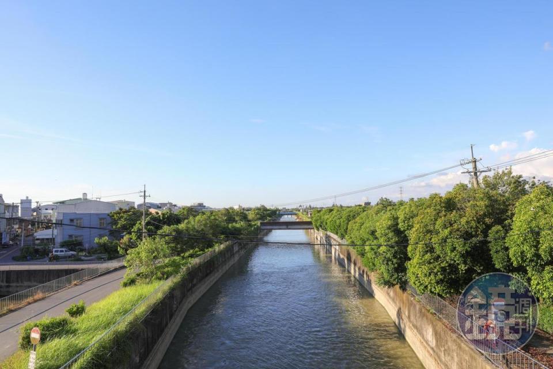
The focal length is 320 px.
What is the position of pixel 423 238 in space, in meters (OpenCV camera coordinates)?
(8.19, 3.00, 17.77)

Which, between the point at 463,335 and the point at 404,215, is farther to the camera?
the point at 404,215

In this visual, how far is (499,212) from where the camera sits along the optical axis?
16.2 m

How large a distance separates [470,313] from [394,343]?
18.4 ft

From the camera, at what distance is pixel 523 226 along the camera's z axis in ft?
41.2

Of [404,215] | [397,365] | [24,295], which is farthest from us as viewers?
[24,295]

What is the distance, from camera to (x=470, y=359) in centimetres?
1285

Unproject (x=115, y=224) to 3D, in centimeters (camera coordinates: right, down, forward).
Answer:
(-2792, 694, 5538)

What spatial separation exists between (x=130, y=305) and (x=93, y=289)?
1142cm

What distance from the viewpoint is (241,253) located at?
202ft

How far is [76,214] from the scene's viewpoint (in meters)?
53.9

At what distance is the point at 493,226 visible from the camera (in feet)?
50.3

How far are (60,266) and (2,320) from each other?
711 inches

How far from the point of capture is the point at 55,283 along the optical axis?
27516mm

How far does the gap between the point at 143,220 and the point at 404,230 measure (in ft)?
89.7

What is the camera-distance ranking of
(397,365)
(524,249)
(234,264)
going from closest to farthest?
(524,249) → (397,365) → (234,264)

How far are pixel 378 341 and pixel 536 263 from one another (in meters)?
11.8

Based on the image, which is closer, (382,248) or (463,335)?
(463,335)

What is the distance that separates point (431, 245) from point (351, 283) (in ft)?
73.9

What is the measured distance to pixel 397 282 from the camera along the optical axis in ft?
73.3

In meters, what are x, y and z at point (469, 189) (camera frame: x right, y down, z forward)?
(12.70, 0.32, 21.05)

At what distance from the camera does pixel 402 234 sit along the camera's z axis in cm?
2230

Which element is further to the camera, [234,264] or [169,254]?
[234,264]
